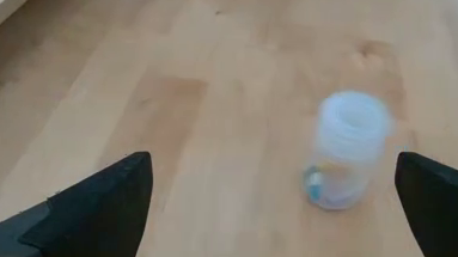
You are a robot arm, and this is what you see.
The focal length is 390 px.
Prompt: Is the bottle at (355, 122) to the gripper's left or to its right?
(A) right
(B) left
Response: A

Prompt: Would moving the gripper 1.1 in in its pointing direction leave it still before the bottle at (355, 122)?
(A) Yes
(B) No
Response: A

